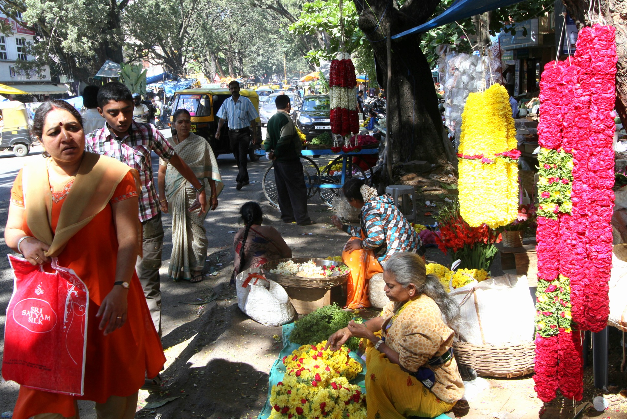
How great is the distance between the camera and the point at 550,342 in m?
2.67

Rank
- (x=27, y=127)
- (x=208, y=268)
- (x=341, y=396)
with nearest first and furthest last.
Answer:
(x=341, y=396) < (x=208, y=268) < (x=27, y=127)

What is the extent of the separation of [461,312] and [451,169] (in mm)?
6580

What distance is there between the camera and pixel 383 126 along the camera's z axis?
12.7 meters

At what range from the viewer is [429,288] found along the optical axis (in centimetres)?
284

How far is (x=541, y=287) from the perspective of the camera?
2.69m

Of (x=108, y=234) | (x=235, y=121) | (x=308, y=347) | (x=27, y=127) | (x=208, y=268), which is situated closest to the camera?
(x=108, y=234)

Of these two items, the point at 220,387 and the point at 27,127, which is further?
the point at 27,127

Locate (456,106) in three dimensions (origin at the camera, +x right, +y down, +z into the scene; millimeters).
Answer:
(2537, -1828, 8711)

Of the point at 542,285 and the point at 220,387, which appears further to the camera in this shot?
the point at 220,387

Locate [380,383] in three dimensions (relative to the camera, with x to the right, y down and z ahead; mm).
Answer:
(378, 980, 2756)

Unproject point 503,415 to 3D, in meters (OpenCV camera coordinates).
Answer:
(1.20, 1.30, 3.09)

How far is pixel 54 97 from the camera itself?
3853 centimetres

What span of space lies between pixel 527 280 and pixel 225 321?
107 inches

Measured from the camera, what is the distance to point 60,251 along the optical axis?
87.2 inches

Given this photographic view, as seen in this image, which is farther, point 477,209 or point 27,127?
point 27,127

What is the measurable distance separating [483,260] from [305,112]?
1391 centimetres

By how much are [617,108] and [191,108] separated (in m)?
12.5

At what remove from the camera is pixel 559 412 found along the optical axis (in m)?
2.85

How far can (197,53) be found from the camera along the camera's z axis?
150 feet

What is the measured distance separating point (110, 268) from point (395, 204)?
5073 mm

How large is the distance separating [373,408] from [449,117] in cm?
763

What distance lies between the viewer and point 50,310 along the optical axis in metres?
2.15
